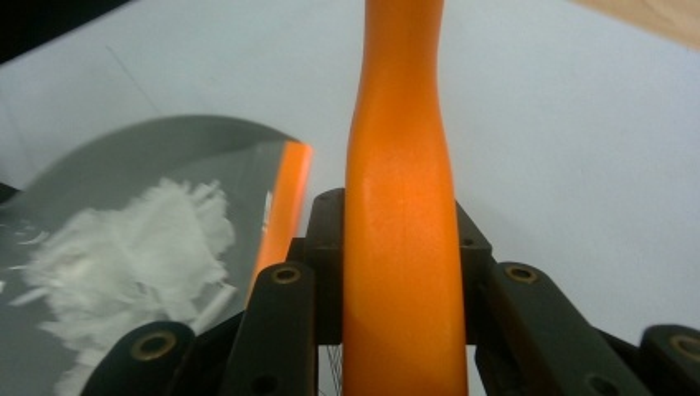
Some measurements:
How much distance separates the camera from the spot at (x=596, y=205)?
about 19.6 cm

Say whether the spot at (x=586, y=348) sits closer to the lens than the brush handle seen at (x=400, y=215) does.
yep

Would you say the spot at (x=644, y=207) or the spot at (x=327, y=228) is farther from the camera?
the spot at (x=644, y=207)

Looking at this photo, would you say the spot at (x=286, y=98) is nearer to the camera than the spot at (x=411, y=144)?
nope

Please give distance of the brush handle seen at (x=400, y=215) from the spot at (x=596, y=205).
about 17.3 cm

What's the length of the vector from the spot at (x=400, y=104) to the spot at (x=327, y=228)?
about 3.4 cm

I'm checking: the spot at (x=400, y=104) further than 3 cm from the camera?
yep

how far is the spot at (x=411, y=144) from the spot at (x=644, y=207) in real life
about 18.4 cm

